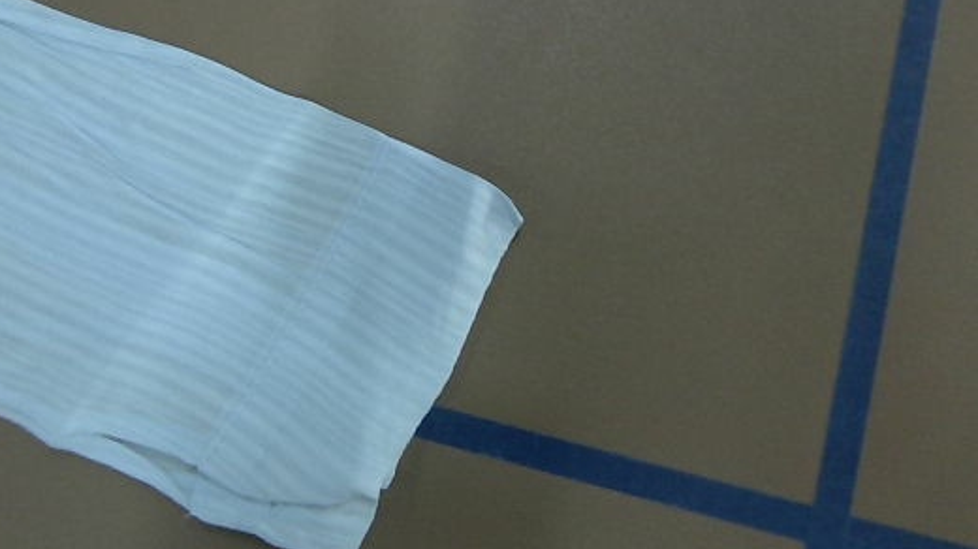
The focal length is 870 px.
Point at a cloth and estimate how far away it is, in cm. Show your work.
Position in the image: (209, 284)
Edges: (13, 421), (176, 49)
Apparent size = sqrt((176 - 13)^2 + (421 - 49)^2) = 406 px
Real size ≈ 12.1 cm
Distance = focal length * real size / apparent size = 870 * 12.1 / 406 = 25.9 cm
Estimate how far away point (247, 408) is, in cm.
25.2
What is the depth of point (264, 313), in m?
0.257
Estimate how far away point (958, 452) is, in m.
0.240
